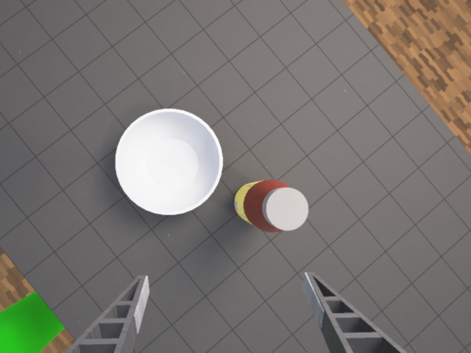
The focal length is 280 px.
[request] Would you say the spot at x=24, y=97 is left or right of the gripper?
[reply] left
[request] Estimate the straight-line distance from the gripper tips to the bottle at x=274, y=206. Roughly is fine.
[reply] ~8 cm
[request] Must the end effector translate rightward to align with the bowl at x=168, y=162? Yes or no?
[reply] no
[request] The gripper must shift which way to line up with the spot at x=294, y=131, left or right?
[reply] right
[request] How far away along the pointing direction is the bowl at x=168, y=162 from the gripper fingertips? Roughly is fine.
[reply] ~21 cm
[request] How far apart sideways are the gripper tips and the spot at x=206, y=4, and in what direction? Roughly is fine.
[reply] left by 1 cm
